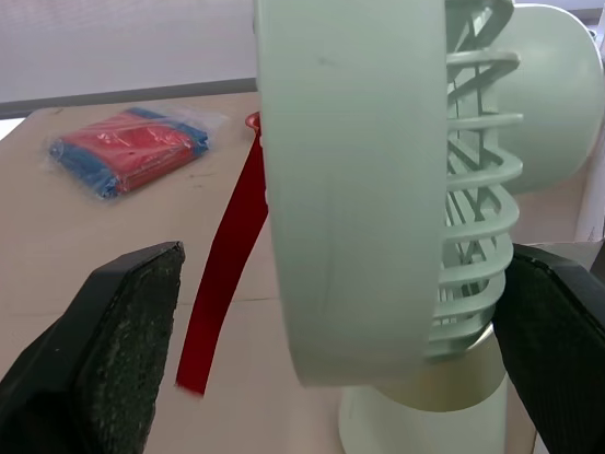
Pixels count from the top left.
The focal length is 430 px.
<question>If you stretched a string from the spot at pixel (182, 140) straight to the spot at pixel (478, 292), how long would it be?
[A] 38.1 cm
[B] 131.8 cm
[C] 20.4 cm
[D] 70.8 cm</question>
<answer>A</answer>
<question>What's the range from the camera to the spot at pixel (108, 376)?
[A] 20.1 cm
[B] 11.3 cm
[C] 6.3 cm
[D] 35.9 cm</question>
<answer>C</answer>
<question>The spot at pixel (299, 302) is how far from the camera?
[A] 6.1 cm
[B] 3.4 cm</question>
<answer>A</answer>
